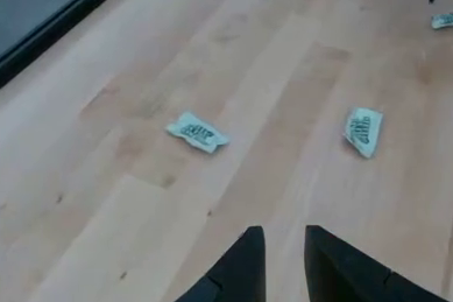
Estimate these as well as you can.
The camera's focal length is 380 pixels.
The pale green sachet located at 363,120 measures 3.1 centimeters across.
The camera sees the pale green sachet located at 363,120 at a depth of 36.8 centimeters.
